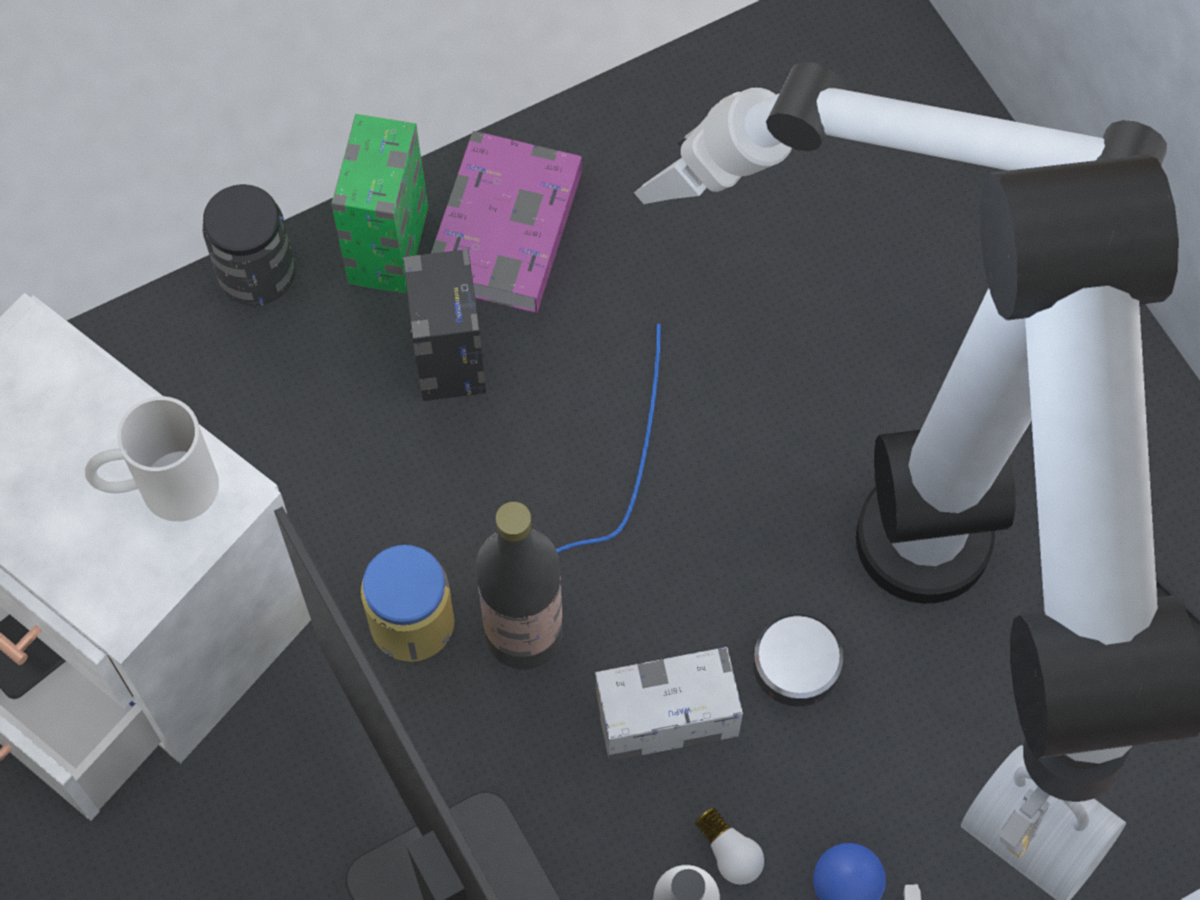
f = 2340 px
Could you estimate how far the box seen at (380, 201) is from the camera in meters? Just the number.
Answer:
2.29
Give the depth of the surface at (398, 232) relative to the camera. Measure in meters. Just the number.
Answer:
2.32
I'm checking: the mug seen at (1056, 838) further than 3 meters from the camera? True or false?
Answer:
false
